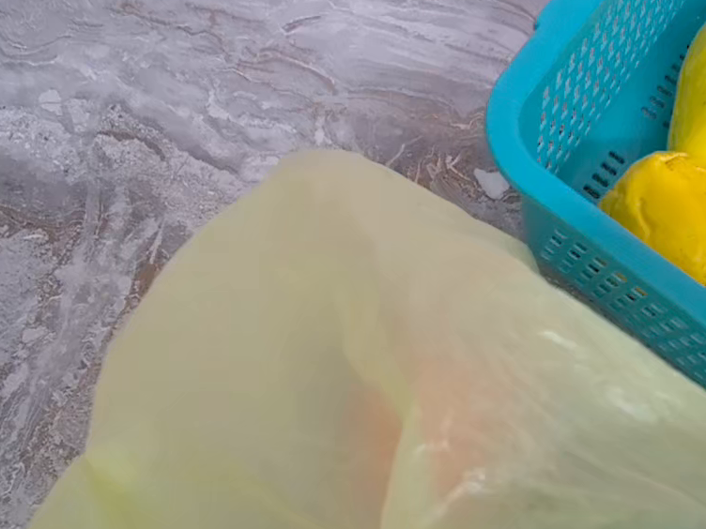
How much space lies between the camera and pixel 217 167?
364 millimetres

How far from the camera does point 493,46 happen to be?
39.4cm

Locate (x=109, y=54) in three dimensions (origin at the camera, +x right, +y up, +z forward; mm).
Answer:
(-137, 109, 391)

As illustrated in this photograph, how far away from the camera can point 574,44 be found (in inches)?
10.79

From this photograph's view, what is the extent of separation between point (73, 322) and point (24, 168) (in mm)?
89

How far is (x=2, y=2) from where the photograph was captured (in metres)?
0.404

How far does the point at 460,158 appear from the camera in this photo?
36.6 centimetres

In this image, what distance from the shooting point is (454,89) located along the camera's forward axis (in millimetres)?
383

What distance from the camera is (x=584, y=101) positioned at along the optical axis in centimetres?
32.5

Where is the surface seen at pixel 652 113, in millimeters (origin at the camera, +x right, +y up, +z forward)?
(179, 82, 374)

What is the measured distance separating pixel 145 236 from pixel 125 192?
27mm

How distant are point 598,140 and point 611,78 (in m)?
0.036

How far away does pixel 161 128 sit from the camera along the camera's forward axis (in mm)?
373

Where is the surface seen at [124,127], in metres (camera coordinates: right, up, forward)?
(-0.125, 0.069, 0.374)

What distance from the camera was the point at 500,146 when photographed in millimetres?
250
